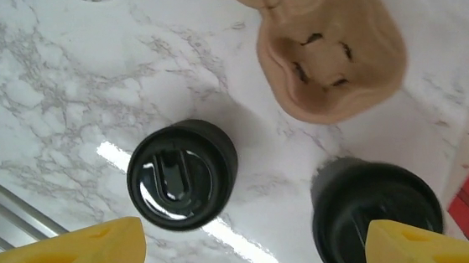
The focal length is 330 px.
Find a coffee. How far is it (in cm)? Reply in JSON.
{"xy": [367, 205], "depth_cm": 20.7}
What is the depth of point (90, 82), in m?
0.332
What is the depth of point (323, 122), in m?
0.250
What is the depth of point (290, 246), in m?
0.337
